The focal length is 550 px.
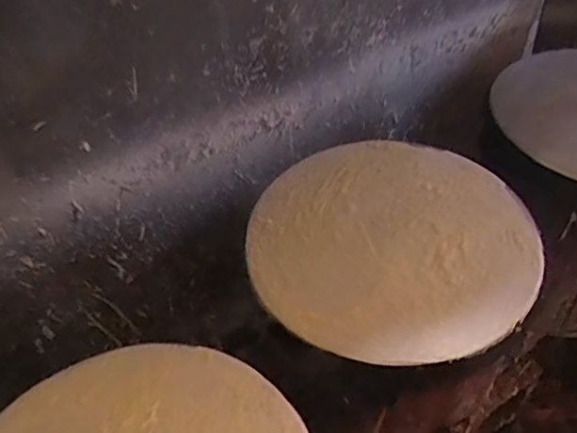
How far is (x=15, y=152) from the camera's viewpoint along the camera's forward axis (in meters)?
0.756

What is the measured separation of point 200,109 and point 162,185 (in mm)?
147

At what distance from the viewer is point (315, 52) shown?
0.922 meters

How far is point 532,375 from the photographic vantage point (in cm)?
115.6

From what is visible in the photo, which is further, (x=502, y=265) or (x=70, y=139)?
(x=70, y=139)

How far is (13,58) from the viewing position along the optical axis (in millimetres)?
688

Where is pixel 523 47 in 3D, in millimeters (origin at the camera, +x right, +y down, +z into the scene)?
(556, -399, 1284)

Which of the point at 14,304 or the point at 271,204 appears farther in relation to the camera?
the point at 14,304

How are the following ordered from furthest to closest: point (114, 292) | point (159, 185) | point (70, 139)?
point (114, 292) > point (159, 185) > point (70, 139)

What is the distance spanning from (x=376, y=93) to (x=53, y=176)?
608 mm

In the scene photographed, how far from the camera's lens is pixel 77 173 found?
825 millimetres

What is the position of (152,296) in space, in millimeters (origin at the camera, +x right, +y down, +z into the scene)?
(-263, 154, 1078)

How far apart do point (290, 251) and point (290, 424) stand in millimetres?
237

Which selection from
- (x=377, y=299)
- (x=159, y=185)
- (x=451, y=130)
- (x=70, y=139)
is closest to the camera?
(x=377, y=299)

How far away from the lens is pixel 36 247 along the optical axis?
0.883 metres

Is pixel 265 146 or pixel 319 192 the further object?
pixel 265 146

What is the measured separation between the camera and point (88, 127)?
0.786 m

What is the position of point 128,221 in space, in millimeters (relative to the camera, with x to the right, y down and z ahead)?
(-268, 9, 936)

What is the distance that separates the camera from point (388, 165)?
2.818ft

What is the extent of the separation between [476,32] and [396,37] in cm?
23.7

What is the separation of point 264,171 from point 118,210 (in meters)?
0.268

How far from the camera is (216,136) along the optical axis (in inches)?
35.91

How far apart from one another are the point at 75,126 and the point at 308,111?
16.06 inches
